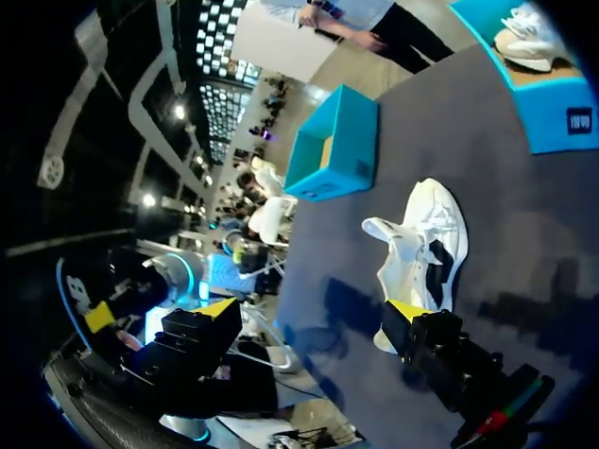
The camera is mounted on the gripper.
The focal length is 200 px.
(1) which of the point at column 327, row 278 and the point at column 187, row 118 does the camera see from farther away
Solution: It's the point at column 187, row 118.
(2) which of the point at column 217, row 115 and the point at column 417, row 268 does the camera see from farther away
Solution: It's the point at column 217, row 115.
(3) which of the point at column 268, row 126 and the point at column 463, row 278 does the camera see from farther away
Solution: It's the point at column 268, row 126.
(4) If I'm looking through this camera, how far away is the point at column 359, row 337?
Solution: Estimated at 41.3 centimetres.
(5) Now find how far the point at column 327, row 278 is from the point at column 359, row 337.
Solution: About 23.5 centimetres.
